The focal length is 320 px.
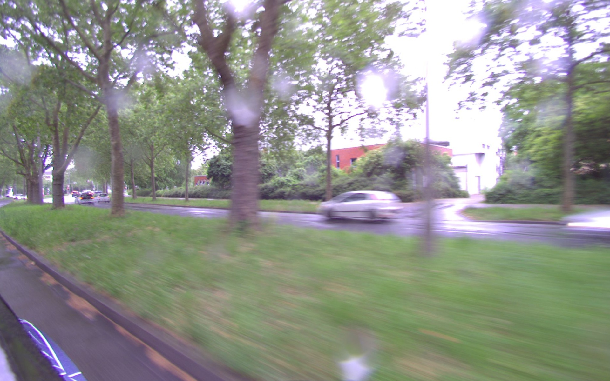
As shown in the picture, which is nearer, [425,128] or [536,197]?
[425,128]

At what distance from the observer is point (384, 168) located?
28.5 m

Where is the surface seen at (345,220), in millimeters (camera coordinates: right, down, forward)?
(2214, 1488, 15611)

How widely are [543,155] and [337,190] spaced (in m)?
15.4

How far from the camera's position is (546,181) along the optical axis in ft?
66.6

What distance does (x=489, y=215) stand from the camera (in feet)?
52.3

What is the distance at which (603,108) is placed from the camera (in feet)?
59.7

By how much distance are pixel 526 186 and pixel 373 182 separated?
491 inches

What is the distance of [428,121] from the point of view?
4.69 metres

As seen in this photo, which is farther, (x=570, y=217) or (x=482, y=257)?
(x=570, y=217)

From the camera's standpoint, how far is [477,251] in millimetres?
6435

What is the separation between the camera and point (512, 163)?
2130 inches

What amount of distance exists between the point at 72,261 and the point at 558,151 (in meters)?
24.7

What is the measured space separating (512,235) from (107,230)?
14.4 metres

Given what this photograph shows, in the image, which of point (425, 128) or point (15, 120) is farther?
point (15, 120)

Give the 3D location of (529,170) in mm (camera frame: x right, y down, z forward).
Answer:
(18504, -1518, 25575)

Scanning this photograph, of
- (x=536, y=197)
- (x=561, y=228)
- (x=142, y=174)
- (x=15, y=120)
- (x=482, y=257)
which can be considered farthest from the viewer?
(x=142, y=174)

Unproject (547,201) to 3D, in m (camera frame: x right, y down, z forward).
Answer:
(14.61, 0.70, 18.71)

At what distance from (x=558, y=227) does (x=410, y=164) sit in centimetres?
1531

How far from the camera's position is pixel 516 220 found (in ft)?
45.8

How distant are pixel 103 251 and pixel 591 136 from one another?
76.4ft

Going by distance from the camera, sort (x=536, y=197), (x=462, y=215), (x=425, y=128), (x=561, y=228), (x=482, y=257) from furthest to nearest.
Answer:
(x=536, y=197)
(x=462, y=215)
(x=561, y=228)
(x=482, y=257)
(x=425, y=128)

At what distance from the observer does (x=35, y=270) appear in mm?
6938
